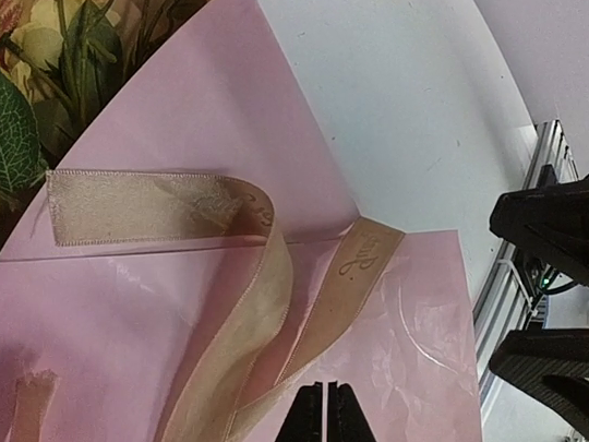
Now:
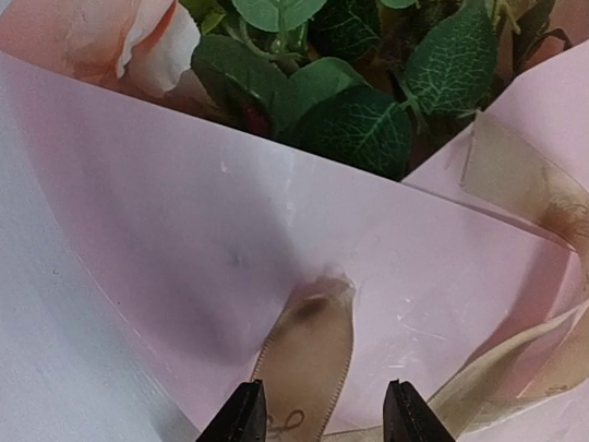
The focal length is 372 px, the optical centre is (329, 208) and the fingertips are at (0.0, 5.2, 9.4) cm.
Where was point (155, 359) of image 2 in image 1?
out of view
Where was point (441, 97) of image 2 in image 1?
[10, 174]
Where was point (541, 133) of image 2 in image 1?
[162, 148]
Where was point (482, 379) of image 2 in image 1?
[212, 402]
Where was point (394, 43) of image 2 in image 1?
out of view
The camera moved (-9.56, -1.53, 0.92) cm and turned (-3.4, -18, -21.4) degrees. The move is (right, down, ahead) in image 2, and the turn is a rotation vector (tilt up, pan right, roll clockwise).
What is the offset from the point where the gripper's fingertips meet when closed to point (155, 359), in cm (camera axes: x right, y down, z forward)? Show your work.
In image 1: out of view, so can't triangulate
Depth: about 10.3 cm
Right of the camera: about -5.6 cm
Down from the camera: about 4.8 cm
Offset = (right, down, depth) - fingertips = (-5.6, 4.8, 10.3) - (0.0, 5.2, 9.4) = (-5.6, -0.4, 0.9) cm
Would closing now pinch that exact spot? no
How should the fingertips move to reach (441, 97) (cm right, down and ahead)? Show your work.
In image 1: (10, 174)
Lens distortion: too large to triangulate
Depth: about 10.7 cm
Right of the camera: about 3.4 cm
Down from the camera: about -3.4 cm
Offset = (right, down, depth) - fingertips = (3.4, -3.4, 10.7) - (0.0, 5.2, 9.4) = (3.4, -8.6, 1.3) cm
Would closing now pinch that exact spot? no
